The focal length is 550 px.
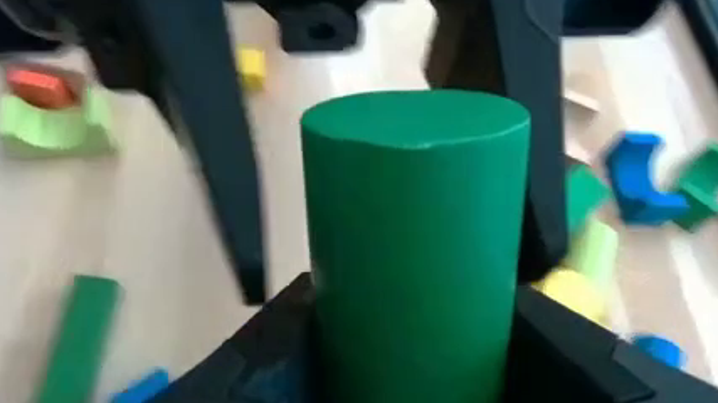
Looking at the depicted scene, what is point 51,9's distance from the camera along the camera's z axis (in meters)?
0.114

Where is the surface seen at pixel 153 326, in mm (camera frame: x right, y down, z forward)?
(-117, 71, 306)

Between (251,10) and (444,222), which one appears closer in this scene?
(444,222)

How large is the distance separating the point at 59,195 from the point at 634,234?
0.387 m

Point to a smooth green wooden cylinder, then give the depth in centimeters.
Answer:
(414, 287), 7.3 centimeters

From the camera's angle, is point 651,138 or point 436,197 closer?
point 436,197

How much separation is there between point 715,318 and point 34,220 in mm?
442

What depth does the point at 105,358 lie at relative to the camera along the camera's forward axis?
0.962 feet

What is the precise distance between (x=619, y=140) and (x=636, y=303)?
0.116 metres

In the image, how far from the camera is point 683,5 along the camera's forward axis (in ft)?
1.711

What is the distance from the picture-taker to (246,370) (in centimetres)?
6.6

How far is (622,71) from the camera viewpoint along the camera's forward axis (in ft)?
1.547

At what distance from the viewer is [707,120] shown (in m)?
0.459

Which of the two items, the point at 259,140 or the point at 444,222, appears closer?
the point at 444,222

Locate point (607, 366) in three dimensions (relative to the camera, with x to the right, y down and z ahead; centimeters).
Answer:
(3.0, 2.0, 6.7)

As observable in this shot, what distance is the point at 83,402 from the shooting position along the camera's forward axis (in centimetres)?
27.1

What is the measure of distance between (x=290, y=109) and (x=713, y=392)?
35.7 centimetres

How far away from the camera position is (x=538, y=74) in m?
0.112
